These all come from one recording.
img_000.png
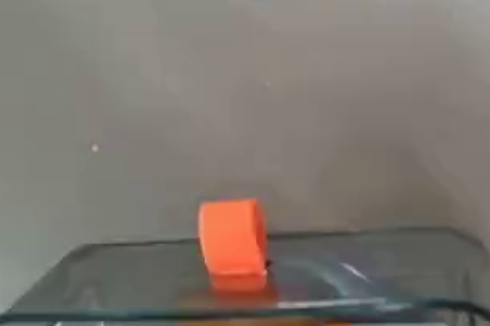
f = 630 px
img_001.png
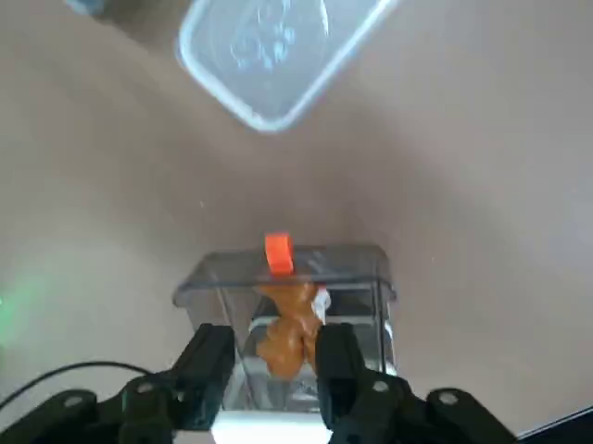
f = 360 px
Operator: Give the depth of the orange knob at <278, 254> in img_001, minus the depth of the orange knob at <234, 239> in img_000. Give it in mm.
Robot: 59
